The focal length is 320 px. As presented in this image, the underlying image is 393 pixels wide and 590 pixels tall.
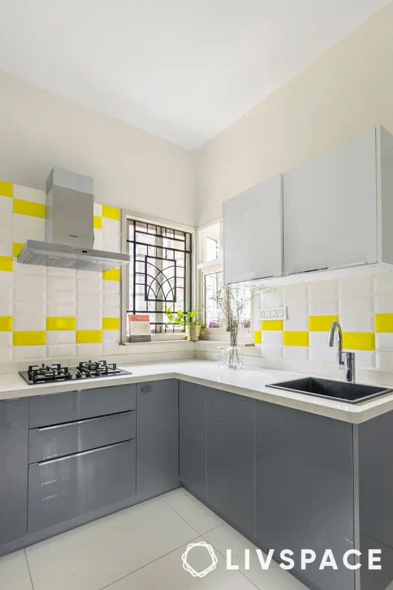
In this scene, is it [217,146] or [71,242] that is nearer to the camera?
[71,242]

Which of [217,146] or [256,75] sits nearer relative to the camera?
[256,75]

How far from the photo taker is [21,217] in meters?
2.26

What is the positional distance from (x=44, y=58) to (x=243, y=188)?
170 centimetres

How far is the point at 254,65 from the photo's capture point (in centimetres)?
224

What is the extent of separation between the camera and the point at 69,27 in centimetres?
194

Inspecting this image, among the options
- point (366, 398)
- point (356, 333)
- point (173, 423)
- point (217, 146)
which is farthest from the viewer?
point (217, 146)

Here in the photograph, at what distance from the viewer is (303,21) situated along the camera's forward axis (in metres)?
1.90

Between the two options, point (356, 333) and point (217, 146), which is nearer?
point (356, 333)

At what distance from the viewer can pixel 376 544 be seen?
1.31m

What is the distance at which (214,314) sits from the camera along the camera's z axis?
10.3ft

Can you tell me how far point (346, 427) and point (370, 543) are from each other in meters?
0.49

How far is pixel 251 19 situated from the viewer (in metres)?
1.89

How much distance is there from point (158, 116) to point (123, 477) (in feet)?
9.23

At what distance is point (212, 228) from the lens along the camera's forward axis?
3193 mm

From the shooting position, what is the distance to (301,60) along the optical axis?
2.20 m

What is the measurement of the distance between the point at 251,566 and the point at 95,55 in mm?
3135

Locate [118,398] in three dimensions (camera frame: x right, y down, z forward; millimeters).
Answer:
(-484, 643, 1974)

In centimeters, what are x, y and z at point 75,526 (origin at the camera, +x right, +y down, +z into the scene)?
(-70, 133, 183)

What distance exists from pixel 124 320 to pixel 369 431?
6.42ft

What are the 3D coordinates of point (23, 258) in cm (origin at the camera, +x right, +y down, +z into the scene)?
(-116, -25, 214)

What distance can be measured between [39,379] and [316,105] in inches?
98.6

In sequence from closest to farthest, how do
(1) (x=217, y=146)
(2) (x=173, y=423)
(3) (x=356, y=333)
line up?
(3) (x=356, y=333), (2) (x=173, y=423), (1) (x=217, y=146)
